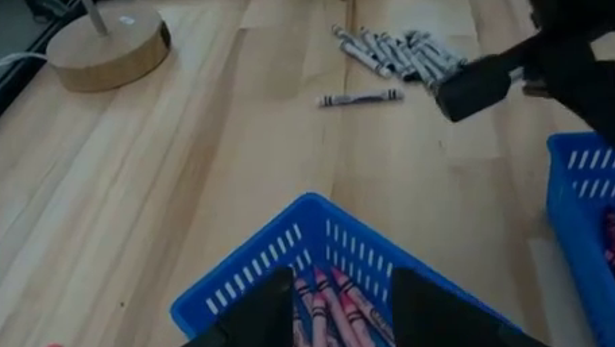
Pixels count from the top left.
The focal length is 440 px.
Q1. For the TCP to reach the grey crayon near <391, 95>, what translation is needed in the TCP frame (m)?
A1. 0.068 right; 0.020 up; 0.335 forward

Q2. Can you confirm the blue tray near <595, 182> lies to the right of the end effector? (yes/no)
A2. Yes

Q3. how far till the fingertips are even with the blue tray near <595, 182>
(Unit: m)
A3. 0.191

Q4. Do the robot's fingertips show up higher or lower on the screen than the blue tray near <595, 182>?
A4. Lower

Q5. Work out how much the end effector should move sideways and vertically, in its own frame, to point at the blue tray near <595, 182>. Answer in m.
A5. 0.186 right; 0.026 down

